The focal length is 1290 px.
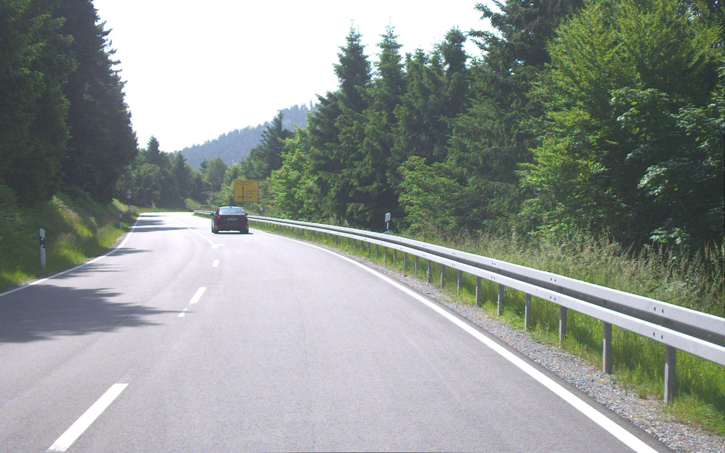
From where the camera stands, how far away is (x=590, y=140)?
33377 mm

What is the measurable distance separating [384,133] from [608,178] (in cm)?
4316

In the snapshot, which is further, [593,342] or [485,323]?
[485,323]

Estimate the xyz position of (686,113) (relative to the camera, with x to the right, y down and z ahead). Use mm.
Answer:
(8312, -2737, 32957)

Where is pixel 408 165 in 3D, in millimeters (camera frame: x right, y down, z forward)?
(2703, -3115, 72432)

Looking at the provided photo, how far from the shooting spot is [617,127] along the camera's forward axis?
32.9m

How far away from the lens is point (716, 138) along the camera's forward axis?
29.5 m

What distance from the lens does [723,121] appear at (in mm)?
31385

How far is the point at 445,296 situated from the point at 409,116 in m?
52.7

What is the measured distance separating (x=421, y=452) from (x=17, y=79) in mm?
33634

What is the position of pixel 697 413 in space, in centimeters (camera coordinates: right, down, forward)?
(241, 136, 923)

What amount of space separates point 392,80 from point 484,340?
65.2 m

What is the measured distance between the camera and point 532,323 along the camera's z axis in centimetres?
1650

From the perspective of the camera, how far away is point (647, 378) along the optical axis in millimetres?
10640

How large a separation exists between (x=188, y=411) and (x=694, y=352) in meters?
3.70

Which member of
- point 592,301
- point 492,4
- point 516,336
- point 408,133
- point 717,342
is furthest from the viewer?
point 408,133

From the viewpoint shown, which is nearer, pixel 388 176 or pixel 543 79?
pixel 543 79

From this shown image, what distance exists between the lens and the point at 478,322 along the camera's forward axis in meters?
16.9

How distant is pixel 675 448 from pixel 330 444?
2.17m

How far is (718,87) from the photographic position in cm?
3214

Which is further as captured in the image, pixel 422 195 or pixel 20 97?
pixel 422 195

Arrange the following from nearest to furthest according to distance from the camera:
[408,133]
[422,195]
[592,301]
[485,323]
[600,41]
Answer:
1. [592,301]
2. [485,323]
3. [600,41]
4. [422,195]
5. [408,133]

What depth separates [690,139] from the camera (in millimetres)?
29728
